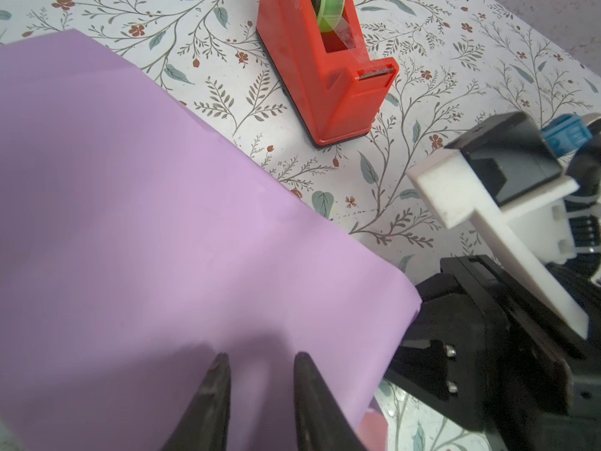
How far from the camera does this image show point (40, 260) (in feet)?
0.282

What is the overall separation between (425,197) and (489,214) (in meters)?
0.025

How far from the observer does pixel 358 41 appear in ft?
0.667

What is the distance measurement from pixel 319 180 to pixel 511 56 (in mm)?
334

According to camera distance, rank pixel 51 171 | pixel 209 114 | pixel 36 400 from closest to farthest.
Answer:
pixel 36 400, pixel 51 171, pixel 209 114

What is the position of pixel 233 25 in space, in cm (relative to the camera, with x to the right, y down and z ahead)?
(-7.1, -19.4, 25.3)

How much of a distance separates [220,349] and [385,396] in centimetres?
13.5

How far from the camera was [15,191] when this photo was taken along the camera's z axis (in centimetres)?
9.1

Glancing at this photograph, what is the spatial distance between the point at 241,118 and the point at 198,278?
162 millimetres

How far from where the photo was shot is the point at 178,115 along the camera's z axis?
0.122 meters

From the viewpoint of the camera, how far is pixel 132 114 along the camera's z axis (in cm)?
11.6

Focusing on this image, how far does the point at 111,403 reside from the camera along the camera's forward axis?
0.258 feet

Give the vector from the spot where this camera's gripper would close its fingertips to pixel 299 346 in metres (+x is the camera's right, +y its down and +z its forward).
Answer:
(0.011, -0.006, 0.003)

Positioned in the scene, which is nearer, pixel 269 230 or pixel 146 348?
pixel 146 348

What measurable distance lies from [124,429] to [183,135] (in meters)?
0.114

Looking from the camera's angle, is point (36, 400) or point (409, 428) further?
point (409, 428)

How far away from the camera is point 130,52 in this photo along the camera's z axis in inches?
8.38

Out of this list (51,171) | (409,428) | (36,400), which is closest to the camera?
(36,400)

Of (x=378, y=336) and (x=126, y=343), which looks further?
(x=378, y=336)

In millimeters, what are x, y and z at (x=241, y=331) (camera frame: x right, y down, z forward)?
(-23, 38, 95)

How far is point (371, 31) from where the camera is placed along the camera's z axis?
0.306m

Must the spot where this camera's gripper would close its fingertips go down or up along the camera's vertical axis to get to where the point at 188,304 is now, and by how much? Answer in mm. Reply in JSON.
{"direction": "up", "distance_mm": 21}

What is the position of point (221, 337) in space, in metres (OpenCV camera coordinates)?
(-0.030, 0.040, 0.093)

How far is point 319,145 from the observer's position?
22.8 cm

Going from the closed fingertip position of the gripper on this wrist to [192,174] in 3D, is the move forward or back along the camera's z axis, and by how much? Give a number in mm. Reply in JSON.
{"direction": "forward", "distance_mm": 19}

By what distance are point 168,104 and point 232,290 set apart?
9.5cm

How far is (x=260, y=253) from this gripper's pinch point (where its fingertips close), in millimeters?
41
